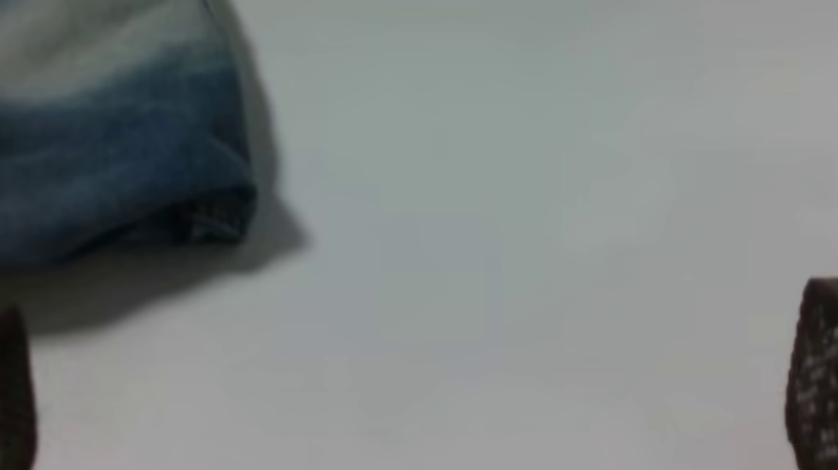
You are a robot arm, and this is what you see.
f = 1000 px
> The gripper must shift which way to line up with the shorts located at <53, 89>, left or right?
left
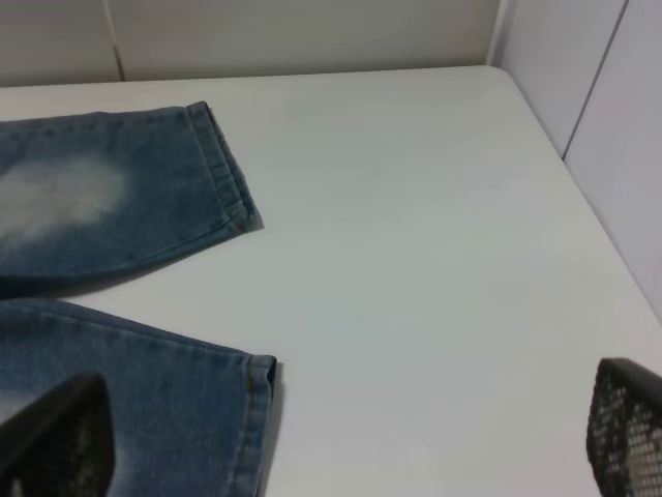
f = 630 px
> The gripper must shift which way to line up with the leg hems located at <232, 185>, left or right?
left
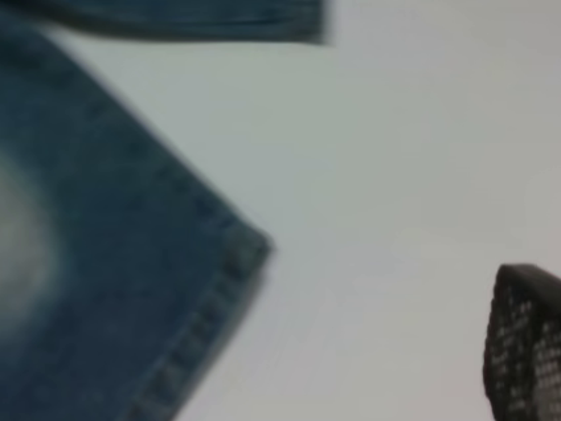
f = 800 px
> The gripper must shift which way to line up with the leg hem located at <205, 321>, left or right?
right
